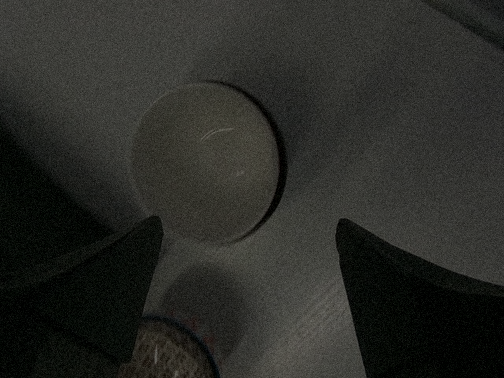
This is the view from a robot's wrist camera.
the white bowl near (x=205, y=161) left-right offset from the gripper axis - 1.9 in left.
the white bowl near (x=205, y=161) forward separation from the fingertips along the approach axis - 5.3 in.
